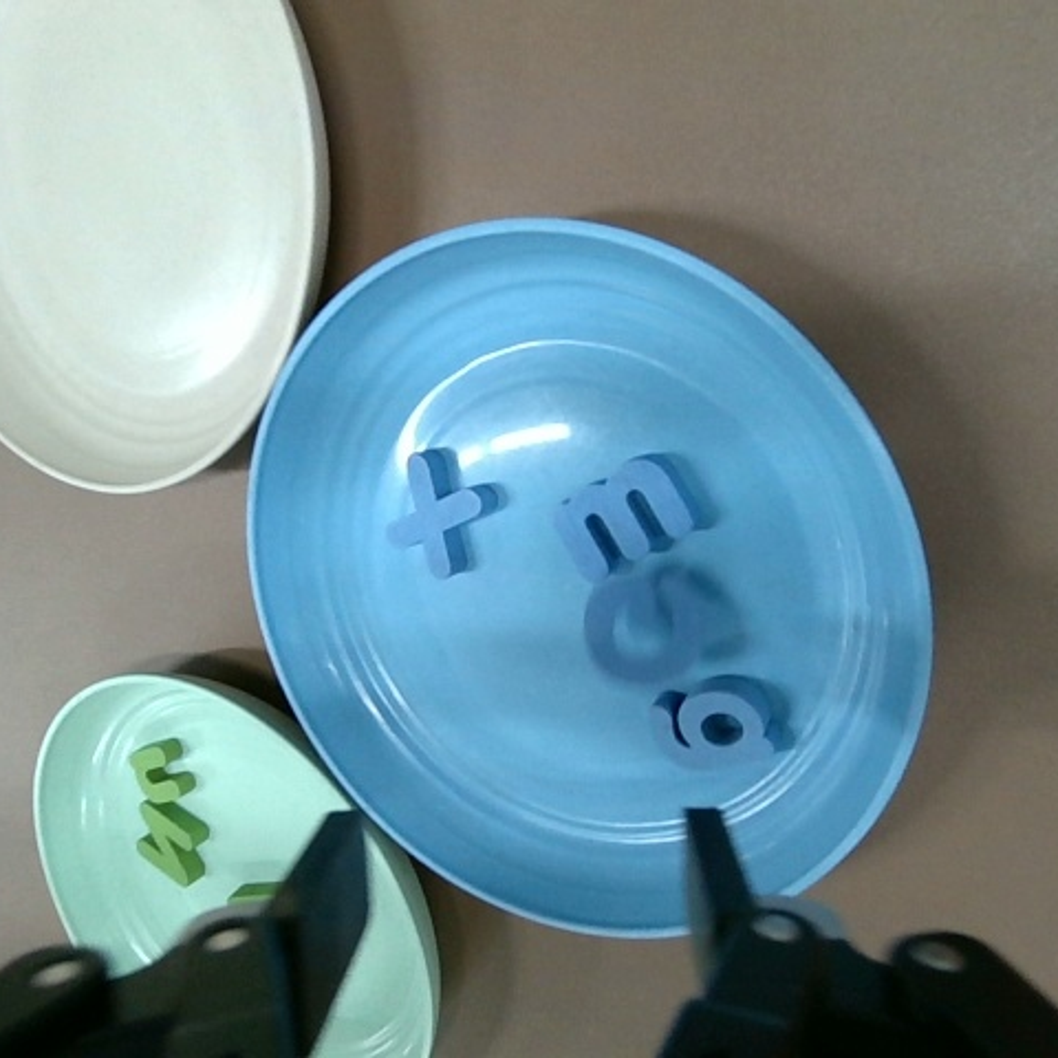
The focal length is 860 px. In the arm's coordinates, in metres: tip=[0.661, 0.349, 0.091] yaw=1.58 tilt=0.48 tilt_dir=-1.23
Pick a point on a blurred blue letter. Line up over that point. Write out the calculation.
Blurred blue letter: at (646, 627)
Where the gripper would land: (666, 680)
Offset right in the picture ≈ -0.006 m
Offset up in the picture ≈ 0.015 m
Picture right, in the arm's axes = (cos(yaw), sin(yaw)) = (cos(1.58), sin(1.58)) = (-0.009, 1.000)
Picture up, in the arm's axes = (-sin(yaw), cos(yaw)) = (-1.000, -0.009)
Move = offset right · picture right + offset up · picture up = -0.006 · (-0.009, 1.000) + 0.015 · (-1.000, -0.009) = (-0.015, -0.006) m
New position = tip + move = (0.661, 0.349) + (-0.015, -0.006) = (0.646, 0.343) m
Length of the move = √((-0.015)² + (-0.006)²) = 0.016 m
Lined up before the move (within 0.02 m)? 0.016 < 0.02, so yes
